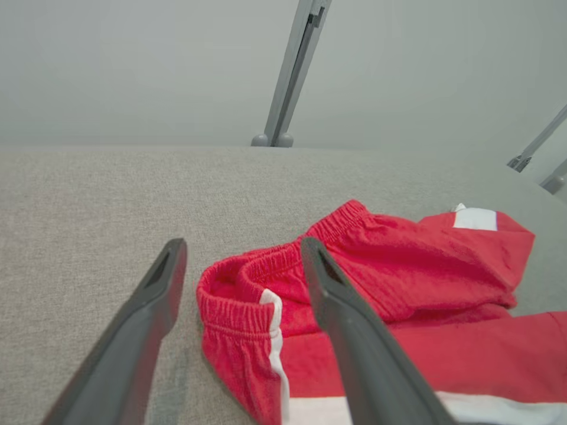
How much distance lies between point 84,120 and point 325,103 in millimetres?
518

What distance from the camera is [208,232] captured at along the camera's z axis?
239 mm

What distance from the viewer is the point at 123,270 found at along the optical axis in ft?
0.62

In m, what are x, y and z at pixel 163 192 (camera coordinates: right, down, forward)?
(-0.113, -0.019, 0.265)

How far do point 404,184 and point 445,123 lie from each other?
62.7cm

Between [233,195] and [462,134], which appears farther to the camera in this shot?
[462,134]

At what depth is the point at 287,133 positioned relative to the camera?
73.2 centimetres

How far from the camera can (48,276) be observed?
17.2cm

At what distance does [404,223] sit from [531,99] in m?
1.06

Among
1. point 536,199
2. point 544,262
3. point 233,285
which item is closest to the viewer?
point 233,285

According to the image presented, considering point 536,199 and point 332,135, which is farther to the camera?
point 332,135

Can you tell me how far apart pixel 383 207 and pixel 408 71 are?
0.54 metres

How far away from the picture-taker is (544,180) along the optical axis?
3.791 feet

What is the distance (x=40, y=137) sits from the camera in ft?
1.61

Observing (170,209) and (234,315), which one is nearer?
(234,315)

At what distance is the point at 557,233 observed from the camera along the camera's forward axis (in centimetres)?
42.1

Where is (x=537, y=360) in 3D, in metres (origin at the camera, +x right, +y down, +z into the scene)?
(0.174, 0.102, 0.204)

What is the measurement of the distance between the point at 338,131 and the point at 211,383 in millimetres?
726

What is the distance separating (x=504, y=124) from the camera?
3.305 feet

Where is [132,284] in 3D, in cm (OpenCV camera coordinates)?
(-10.2, 4.9, 18.4)

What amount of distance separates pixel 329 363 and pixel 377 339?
12.0 cm

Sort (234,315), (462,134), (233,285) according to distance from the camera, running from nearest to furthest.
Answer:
(234,315), (233,285), (462,134)

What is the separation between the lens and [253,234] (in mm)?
251
